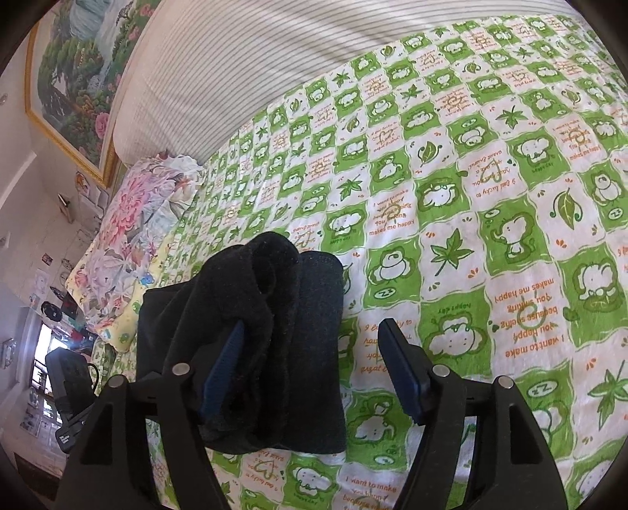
<question>Identify the one closer to the camera: the surface at (363, 224) or the pants at (267, 337).</question>
<answer>the pants at (267, 337)</answer>
<question>How distant is the surface at (208, 224) from the pants at (267, 337) (centimeters)? Round it.</question>
<answer>34 centimeters</answer>
<question>What's the z-distance of the surface at (352, 153) from the camera (centimeters)? Round it.</question>
<answer>23 centimeters</answer>
<question>In this picture, how far from the camera is the surface at (208, 224) (centimeters)? Round it.</question>
<answer>39 centimeters</answer>
<question>Distance of the surface at (278, 93) relative to the surface at (363, 224) (centimeters)? Round it.</question>
<answer>33 centimeters</answer>
<question>Need depth of the surface at (398, 295) from the camera. (Unit: centimeters) Round it.</question>
<answer>14 centimeters</answer>
<question>What distance is there between the surface at (398, 295) and the surface at (352, 153) (centimeters)? Round it.</question>
<answer>16 centimeters</answer>
<question>How far off is the surface at (462, 263) from whoever took this picture (centimeters)? Round it.</question>
<answer>12 centimeters</answer>
